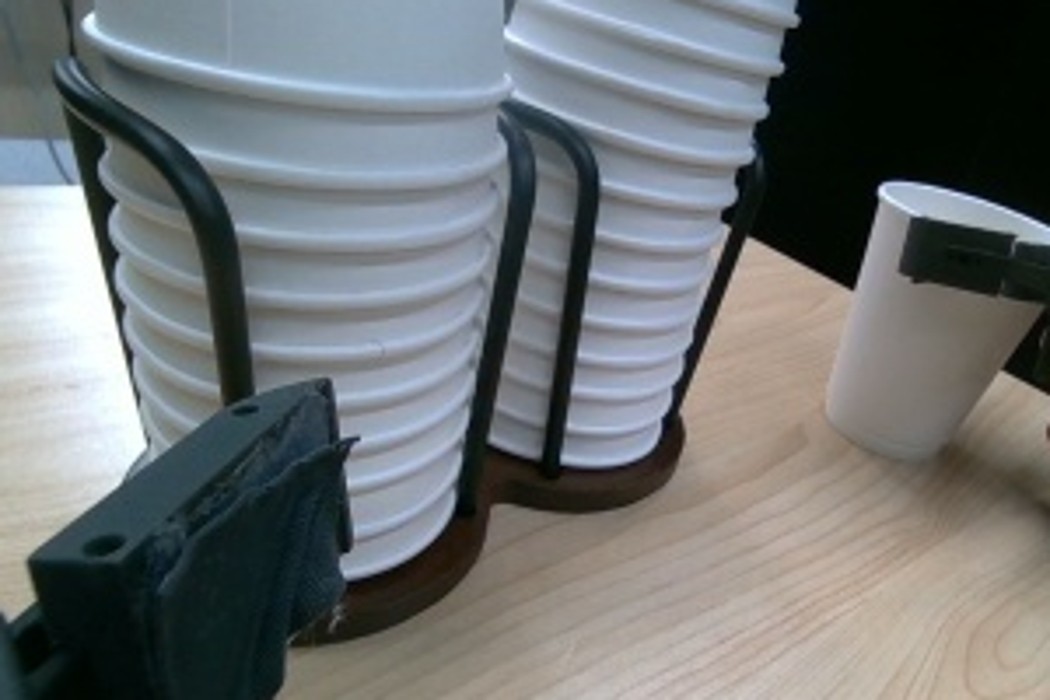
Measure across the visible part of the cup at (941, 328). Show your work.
Physical span ~ 6.9 cm
Edges: (850, 303), (1012, 349)
Apparent span = sqrt((1012 - 850)**2 + (349 - 303)**2) = 168 px
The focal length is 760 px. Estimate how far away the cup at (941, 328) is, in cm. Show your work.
Depth = focal length * physical span / apparent span = 760 * 6.9 / 168 = 31.2 cm
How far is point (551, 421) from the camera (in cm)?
25.5
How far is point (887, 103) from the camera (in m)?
1.08
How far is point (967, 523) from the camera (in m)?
0.32
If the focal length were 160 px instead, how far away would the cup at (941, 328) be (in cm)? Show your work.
Depth = focal length * physical span / apparent span = 160 * 6.9 / 168 = 6.6 cm
